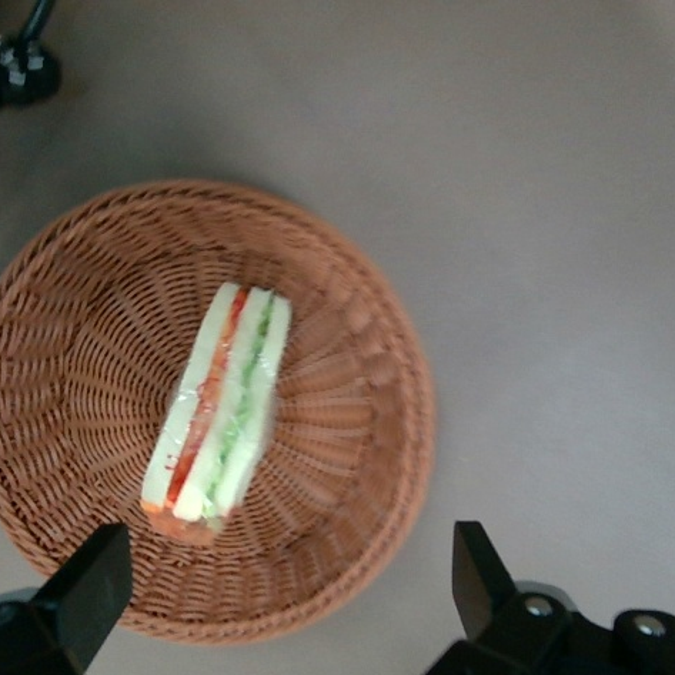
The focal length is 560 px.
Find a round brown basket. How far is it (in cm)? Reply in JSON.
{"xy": [90, 321], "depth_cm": 37.6}
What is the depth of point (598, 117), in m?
0.359
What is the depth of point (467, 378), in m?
0.383
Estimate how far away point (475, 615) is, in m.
0.124
